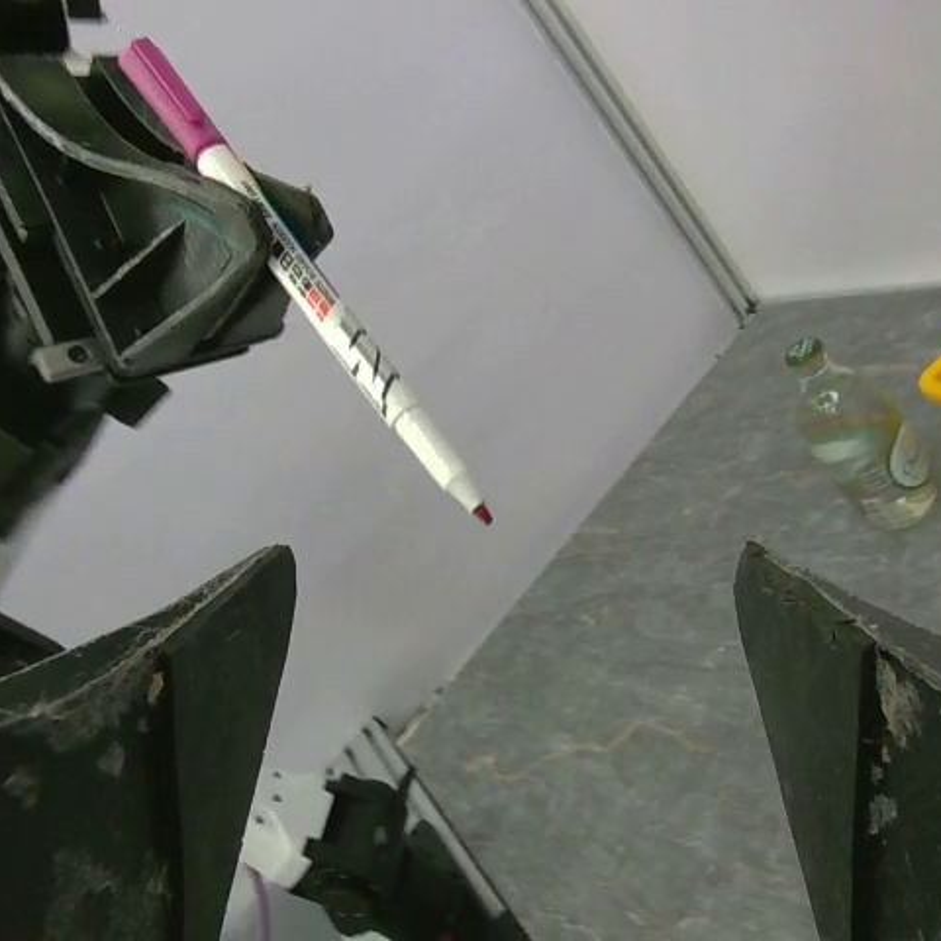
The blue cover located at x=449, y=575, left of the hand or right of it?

not in this picture

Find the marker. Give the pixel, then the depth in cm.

x=324, y=295, 19 cm

